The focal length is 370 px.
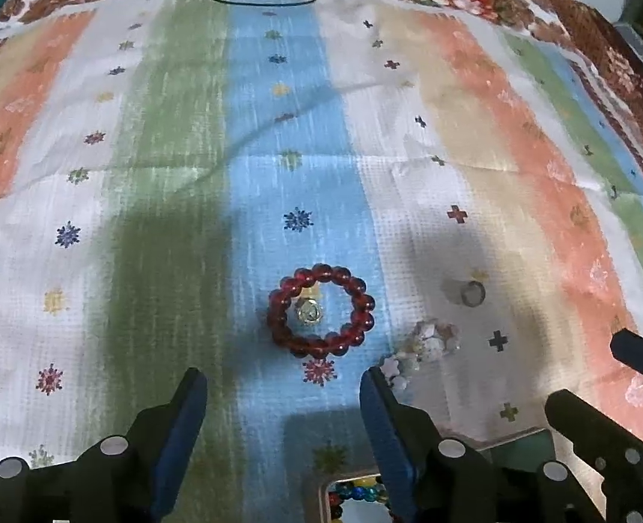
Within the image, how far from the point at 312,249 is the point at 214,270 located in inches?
2.91

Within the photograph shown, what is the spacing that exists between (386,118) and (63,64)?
0.41m

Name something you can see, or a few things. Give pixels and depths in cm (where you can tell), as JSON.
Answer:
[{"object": "red bead bracelet", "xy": [321, 309]}, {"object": "striped cloth", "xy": [179, 130], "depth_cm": 31.4}]

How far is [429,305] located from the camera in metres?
0.27

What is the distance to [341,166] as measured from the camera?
1.044 ft

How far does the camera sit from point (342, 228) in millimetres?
289

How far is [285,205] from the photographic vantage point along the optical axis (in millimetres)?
291

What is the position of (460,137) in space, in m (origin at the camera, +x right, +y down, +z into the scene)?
(0.153, -0.136, 0.369)

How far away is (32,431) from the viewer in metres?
0.17

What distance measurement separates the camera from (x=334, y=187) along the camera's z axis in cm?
30.7

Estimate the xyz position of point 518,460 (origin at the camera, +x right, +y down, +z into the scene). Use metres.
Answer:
(0.113, 0.107, 0.163)

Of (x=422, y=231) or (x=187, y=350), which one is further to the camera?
(x=422, y=231)

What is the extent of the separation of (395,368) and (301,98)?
0.28m

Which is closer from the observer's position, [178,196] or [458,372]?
[458,372]

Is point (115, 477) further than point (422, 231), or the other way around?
point (422, 231)

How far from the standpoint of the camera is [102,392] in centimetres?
19.5

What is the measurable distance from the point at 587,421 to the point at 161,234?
0.933 feet

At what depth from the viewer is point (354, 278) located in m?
0.27
